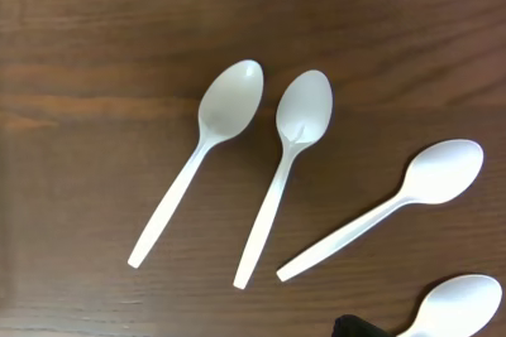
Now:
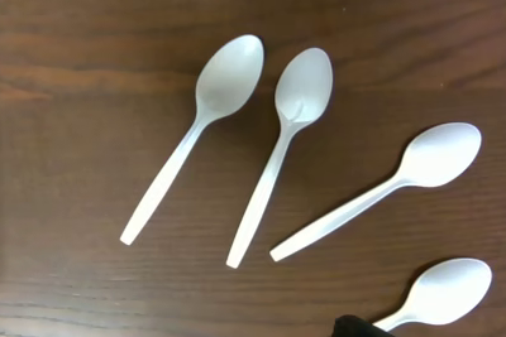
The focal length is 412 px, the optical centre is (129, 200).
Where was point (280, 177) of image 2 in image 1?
[284, 197]
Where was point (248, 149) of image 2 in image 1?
[251, 171]
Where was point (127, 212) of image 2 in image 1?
[134, 236]
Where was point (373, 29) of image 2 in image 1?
[371, 50]
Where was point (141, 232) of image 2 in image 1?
[148, 255]
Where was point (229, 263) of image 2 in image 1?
[236, 284]
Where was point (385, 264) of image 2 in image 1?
[392, 282]
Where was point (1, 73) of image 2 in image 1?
[9, 103]
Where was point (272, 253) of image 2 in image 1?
[279, 273]
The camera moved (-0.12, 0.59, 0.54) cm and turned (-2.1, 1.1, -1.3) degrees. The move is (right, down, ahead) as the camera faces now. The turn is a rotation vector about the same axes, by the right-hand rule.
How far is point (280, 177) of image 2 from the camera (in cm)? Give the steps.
Match in image 1: (284, 197)
Lens distortion: small
Corrected for the turn = (284, 197) rotated by (2.1, -1.1, 1.3) degrees = (275, 185)
Disparity in y = 185 - 177 = 8 px, too small to triangulate
Depth by eye: about 28.8 cm
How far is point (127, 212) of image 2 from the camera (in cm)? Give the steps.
Match in image 1: (134, 236)
Lens distortion: small
Corrected for the turn = (134, 236) rotated by (2.1, -1.1, 1.3) degrees = (125, 221)
Disparity in y = 221 - 212 = 9 px, too small to triangulate
Depth by eye: about 29.3 cm
